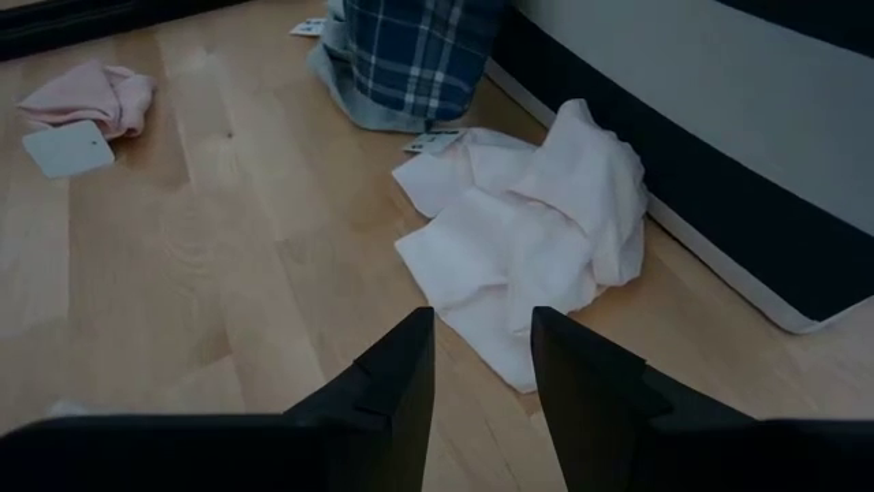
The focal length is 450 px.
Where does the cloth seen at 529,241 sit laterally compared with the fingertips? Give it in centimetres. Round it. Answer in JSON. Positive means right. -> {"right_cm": 4}
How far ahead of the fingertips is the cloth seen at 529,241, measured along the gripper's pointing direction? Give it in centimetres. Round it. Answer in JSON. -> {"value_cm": 13}
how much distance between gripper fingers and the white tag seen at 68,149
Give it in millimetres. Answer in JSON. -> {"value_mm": 388}
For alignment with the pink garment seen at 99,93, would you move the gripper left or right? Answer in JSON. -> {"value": "left"}
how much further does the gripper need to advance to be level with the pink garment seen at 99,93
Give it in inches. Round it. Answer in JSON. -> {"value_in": 12}
